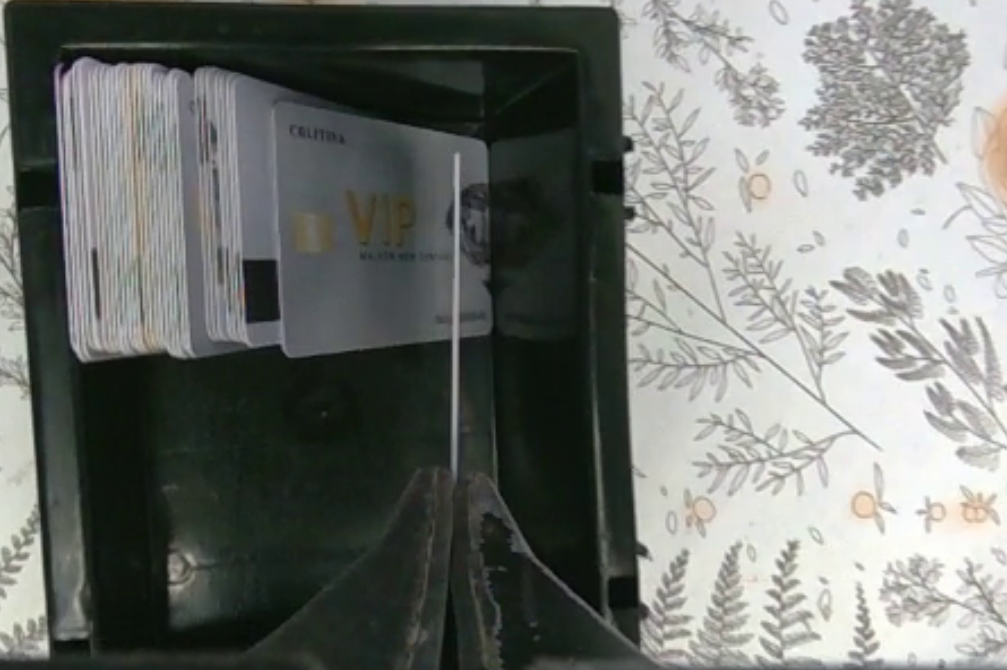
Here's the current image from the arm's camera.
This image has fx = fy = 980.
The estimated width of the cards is 5.3 cm.
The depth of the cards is 18.2 cm.
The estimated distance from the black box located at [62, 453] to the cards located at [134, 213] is 4.8 cm.
